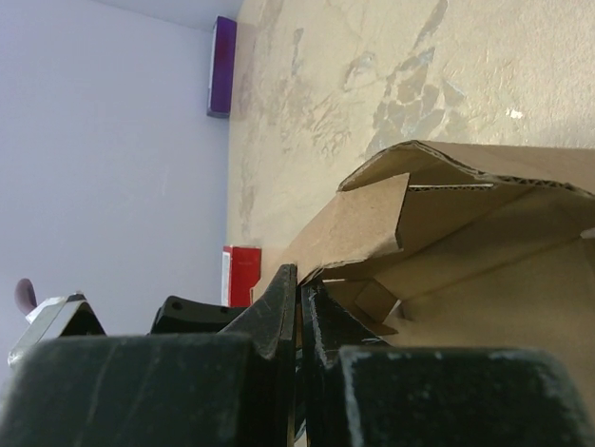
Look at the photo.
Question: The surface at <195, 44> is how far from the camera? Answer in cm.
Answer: 79.3 cm

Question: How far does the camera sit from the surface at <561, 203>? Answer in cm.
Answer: 13.4 cm

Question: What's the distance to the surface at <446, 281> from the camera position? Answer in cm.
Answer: 18.6 cm

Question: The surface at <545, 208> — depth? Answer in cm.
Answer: 13.8 cm

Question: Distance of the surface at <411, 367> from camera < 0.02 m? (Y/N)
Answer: N

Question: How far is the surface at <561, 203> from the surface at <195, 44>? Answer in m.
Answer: 0.818 m

